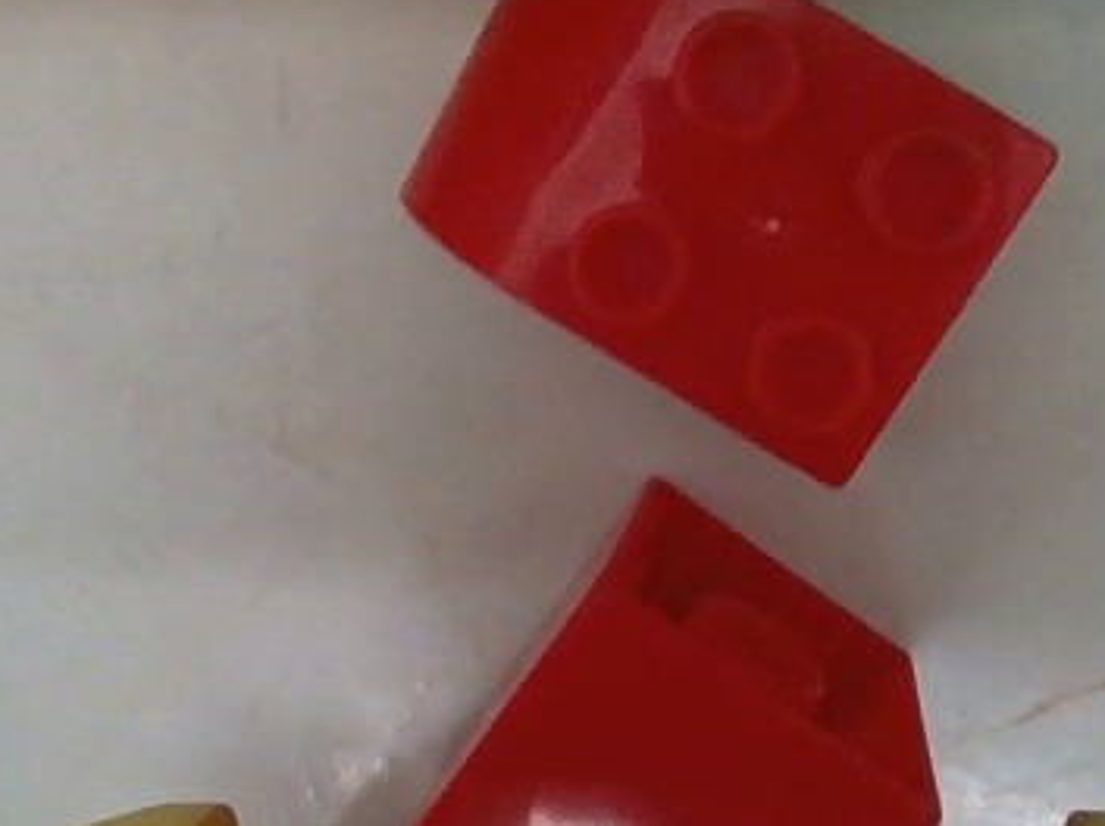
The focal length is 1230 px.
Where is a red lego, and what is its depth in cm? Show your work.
Pixel: (715, 179)
Edge pixels: (482, 36), (950, 321)
Span in the image = sqrt((950 - 482)**2 + (321 - 36)**2) = 548 px
Physical span ~ 4.6 cm
Distance from the camera = focal length * physical span / span in the image = 1230 * 4.6 / 548 = 10.3 cm
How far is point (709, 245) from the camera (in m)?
0.096
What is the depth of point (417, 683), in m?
0.129
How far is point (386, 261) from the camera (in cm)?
12.0
